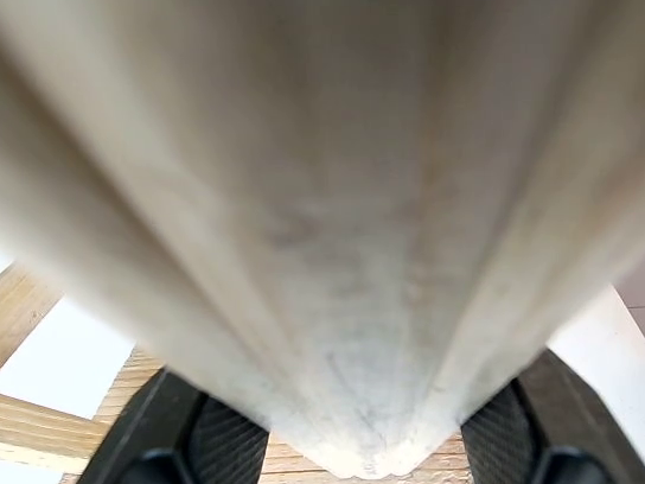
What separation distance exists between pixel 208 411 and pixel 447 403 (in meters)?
0.043

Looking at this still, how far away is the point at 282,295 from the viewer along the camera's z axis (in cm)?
5.0

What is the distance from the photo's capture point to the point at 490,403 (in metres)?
0.063

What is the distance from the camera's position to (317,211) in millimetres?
42

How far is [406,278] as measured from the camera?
1.84 inches

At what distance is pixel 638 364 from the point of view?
210 millimetres

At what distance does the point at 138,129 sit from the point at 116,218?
0.012 metres

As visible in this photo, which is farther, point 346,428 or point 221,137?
point 346,428

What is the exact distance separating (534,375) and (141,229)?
0.207ft

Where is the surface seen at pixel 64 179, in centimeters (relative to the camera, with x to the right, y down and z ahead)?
(-2.8, -0.7, 4.3)

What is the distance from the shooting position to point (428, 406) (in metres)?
0.065

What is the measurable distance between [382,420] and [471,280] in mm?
37

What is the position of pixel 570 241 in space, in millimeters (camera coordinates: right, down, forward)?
(32, 0, 44)

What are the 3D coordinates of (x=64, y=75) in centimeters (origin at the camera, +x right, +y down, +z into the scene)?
(-2.5, -1.6, 3.8)

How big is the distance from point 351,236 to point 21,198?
0.122ft

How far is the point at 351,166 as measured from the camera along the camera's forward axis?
40 mm

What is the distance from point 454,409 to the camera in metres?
0.066

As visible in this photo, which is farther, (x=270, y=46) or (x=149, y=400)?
(x=149, y=400)

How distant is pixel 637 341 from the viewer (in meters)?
0.222

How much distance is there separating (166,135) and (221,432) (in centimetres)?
5.0
